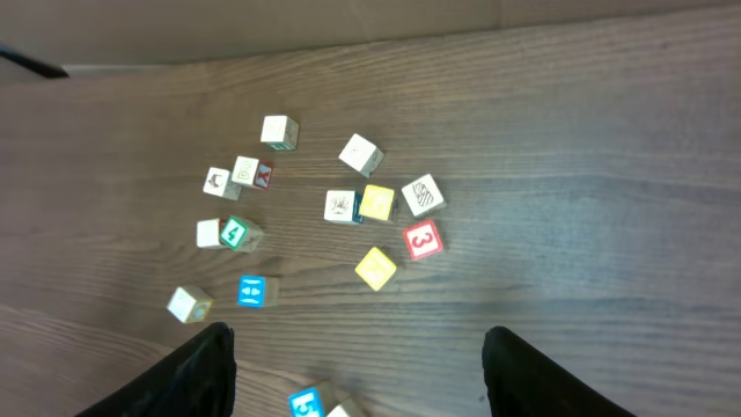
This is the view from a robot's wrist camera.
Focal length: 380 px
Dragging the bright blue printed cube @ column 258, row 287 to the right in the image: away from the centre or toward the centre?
toward the centre
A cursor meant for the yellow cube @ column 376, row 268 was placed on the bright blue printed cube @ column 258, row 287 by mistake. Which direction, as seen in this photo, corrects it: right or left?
right
